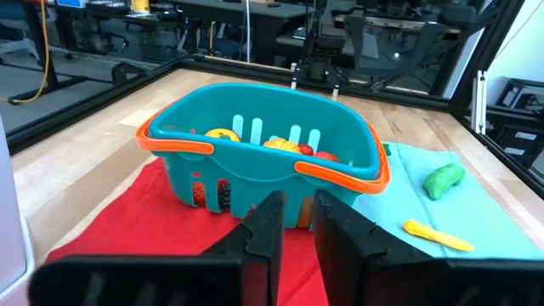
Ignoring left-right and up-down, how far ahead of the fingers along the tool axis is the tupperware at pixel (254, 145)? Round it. Roughly 0.12 m.
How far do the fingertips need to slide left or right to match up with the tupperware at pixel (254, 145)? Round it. Left by 0.03 m.
